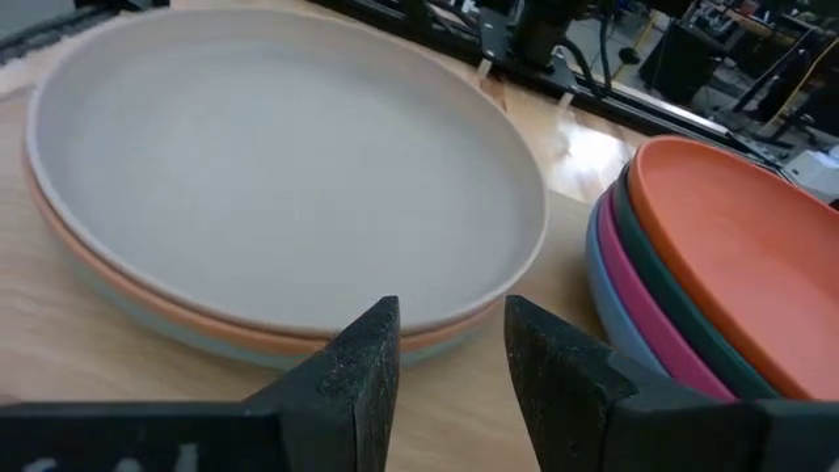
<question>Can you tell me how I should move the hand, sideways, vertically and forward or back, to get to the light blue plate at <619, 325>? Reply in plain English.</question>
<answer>That's 64 mm to the right, 29 mm down and 38 mm forward.</answer>
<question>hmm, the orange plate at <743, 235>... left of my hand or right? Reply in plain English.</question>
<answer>right</answer>
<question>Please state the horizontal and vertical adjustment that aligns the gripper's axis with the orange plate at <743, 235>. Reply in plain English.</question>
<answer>The sideways and vertical offset from the gripper's axis to the orange plate at <743, 235> is 162 mm to the right and 21 mm down.</answer>
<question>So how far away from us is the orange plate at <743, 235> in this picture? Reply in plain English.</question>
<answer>222 mm.</answer>
